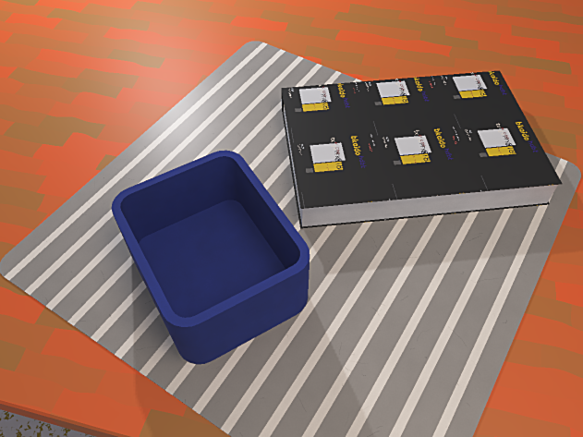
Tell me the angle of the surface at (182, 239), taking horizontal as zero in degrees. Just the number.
0
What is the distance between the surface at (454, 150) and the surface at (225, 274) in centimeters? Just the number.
25.7
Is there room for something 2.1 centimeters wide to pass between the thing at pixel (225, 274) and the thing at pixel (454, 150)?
Yes
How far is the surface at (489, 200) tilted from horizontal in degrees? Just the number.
90
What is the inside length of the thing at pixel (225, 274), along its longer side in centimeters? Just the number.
13.2
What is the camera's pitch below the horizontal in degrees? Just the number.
53
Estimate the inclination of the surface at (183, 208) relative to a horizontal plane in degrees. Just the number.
90
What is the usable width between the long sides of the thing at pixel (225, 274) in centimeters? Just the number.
10.7
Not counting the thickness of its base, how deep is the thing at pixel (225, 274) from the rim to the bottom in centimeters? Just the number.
6.3
